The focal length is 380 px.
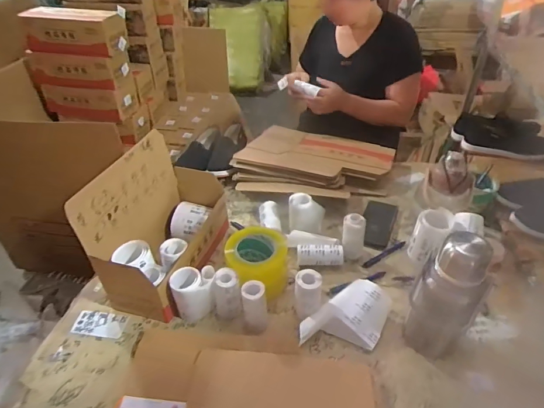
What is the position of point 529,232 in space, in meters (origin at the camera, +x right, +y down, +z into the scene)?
(0.625, 0.069, 0.924)

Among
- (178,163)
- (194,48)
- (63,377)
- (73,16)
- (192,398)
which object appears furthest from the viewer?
(194,48)

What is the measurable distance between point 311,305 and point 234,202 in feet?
1.439

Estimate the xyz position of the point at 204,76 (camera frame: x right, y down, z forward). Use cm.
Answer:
(-33.8, -63.9, 190.0)

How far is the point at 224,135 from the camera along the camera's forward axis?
1262 mm

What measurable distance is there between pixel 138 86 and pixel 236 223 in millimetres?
816

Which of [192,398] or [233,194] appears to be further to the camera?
[233,194]

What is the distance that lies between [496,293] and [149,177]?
0.783m

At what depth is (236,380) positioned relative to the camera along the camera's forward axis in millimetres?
629

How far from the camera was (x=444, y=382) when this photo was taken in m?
0.648

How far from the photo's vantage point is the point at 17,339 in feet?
3.261

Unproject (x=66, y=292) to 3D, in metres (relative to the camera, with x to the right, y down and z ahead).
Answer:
(-0.640, 0.276, 1.183)

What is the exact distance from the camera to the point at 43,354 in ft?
2.321

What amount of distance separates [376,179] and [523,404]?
639 mm

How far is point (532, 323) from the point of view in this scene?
742mm

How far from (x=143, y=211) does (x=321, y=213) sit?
0.416 m

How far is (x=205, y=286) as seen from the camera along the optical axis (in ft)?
2.344

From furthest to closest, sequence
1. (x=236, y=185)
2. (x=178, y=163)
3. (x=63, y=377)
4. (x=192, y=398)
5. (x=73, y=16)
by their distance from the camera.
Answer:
(x=73, y=16), (x=178, y=163), (x=236, y=185), (x=63, y=377), (x=192, y=398)

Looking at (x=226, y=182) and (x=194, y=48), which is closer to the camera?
(x=226, y=182)

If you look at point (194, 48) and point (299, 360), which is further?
point (194, 48)

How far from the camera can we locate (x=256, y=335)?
0.712 meters

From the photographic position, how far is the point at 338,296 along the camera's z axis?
0.752 m

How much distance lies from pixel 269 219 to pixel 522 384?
0.575 metres
